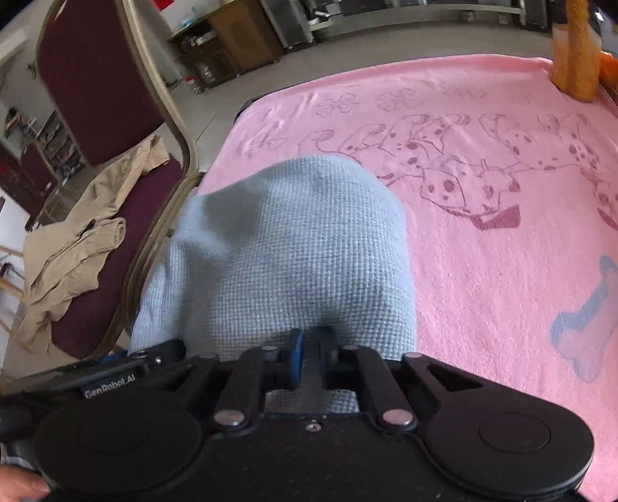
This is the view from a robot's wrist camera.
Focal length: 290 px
(1) dist point (542,296) to point (325,145)? Give it in metres.
Solution: 0.290
(2) How far away from the viewer does point (116,363) sit? Give it in metres.
Solution: 0.136
(3) Tell which is farther away: point (509,353) or point (416,252).
Solution: point (416,252)
(4) If I'm looking through this camera, how far away is point (325,145)? Give it in metres.
Solution: 0.337
(5) What depth does the camera see point (173,280) at? Give it in metres.
Solution: 0.205
(6) How far does the camera sit from point (196,289)? Give it in metres.
Solution: 0.192
(7) Roughly how far is point (173,280) from point (116,363) in the actual scene? Give it in metres.
Solution: 0.085
